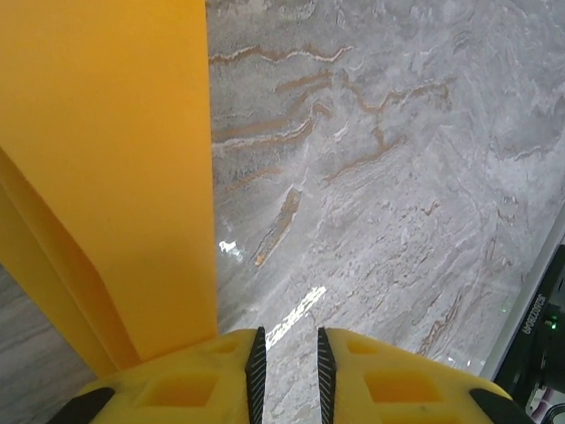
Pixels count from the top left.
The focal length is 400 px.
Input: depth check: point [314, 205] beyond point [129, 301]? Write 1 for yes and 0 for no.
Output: 1
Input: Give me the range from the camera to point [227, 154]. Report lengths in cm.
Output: 9.3
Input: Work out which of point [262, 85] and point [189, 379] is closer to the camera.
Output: point [189, 379]
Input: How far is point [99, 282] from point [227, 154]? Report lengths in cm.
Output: 3.9
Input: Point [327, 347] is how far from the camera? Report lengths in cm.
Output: 7.8
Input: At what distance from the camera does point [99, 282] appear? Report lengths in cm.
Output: 7.5
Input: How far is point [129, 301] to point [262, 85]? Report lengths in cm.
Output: 5.8
